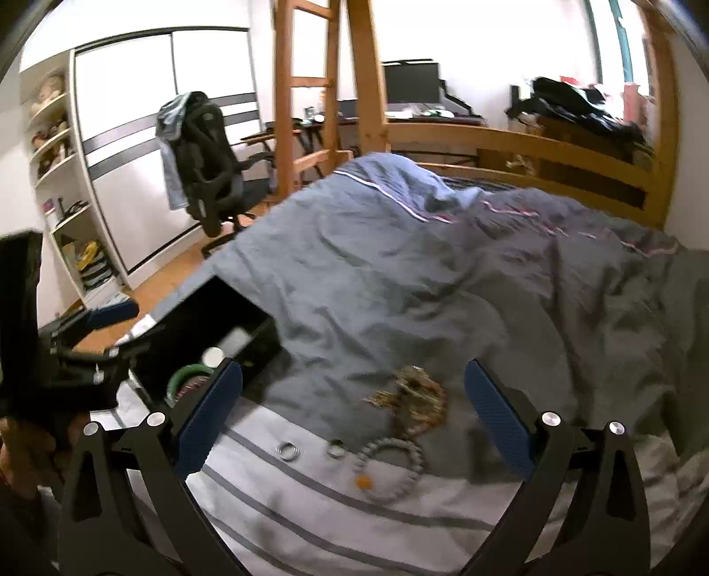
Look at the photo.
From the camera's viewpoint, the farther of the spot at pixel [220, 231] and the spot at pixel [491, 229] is the spot at pixel [220, 231].
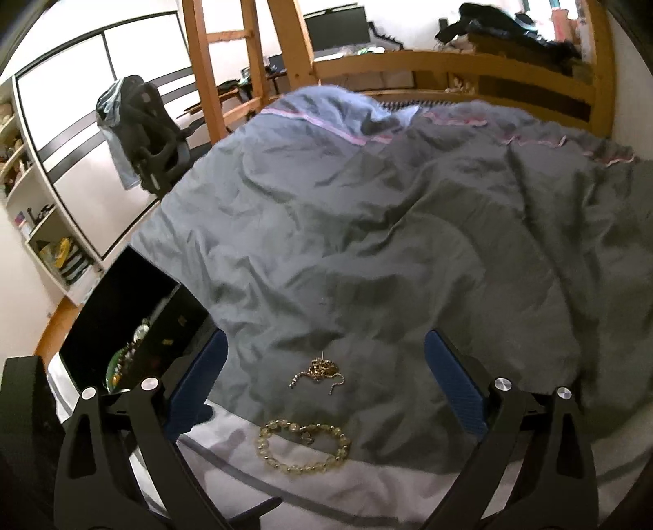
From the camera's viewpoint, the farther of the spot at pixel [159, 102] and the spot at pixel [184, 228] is the spot at pixel [159, 102].
